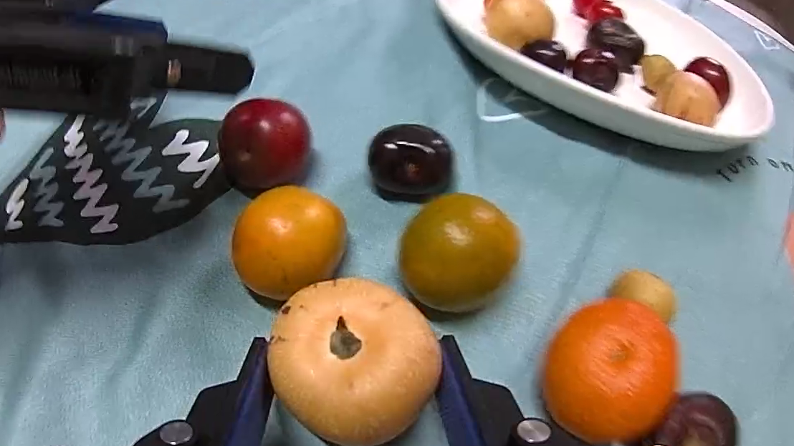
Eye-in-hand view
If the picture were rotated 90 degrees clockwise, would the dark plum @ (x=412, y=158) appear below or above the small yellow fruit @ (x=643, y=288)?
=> above
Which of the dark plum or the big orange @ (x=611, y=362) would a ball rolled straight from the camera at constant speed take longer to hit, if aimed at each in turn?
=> the dark plum
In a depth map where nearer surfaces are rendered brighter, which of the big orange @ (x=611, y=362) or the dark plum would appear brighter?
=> the big orange
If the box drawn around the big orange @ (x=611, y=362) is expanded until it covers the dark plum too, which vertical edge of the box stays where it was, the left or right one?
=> right
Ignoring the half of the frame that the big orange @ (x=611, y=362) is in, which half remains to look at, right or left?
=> left
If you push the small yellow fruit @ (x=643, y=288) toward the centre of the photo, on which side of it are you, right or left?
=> right
